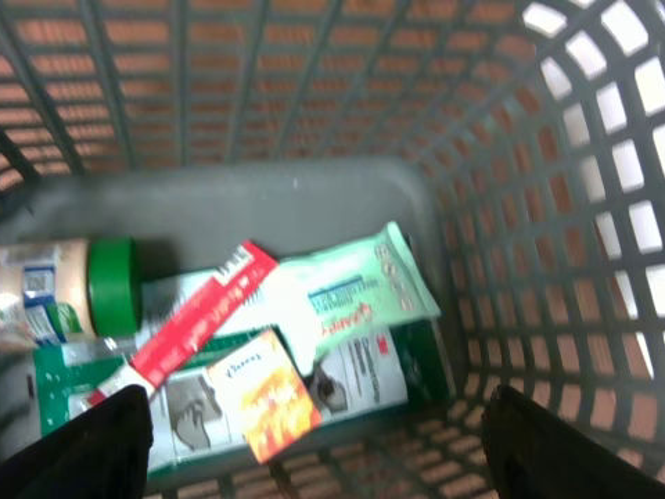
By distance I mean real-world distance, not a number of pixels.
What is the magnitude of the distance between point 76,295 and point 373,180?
0.256m

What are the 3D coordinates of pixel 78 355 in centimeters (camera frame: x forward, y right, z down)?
(30.0, -17.4, 7.2)

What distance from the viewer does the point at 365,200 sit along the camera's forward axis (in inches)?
15.84

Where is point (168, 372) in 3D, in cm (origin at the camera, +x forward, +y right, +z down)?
(30.4, -11.3, 8.4)

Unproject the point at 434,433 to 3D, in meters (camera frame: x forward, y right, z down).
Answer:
(0.341, 0.076, 0.138)

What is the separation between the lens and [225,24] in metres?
0.211

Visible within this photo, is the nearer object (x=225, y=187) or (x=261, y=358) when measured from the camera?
(x=261, y=358)

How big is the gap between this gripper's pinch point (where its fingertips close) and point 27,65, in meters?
0.217

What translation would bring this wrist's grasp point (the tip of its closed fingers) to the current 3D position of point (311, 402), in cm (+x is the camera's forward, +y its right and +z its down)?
(22.0, -1.1, 7.3)

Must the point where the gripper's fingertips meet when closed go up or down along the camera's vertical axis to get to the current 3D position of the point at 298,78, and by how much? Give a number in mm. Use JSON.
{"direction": "up", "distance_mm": 136}

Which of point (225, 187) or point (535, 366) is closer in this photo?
point (535, 366)

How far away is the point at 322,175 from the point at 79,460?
342 mm

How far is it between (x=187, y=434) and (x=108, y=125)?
0.213 meters

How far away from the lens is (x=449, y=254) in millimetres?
401

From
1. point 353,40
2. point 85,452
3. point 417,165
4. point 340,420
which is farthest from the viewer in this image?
point 417,165

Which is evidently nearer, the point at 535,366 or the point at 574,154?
the point at 574,154

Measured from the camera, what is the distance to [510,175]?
1.079 ft

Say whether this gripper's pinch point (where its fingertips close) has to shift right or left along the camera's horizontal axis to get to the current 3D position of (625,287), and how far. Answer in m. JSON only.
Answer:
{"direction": "right", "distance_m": 0.172}

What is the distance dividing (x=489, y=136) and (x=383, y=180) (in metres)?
0.106

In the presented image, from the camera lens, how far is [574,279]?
0.960 feet

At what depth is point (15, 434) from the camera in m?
0.287

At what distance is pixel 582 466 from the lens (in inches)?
2.50

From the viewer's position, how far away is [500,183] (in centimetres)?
33.8

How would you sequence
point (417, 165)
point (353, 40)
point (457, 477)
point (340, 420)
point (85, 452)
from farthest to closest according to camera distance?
point (417, 165) → point (340, 420) → point (457, 477) → point (353, 40) → point (85, 452)

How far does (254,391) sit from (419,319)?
0.513ft

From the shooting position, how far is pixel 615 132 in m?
0.257

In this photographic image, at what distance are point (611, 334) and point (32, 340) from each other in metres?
0.345
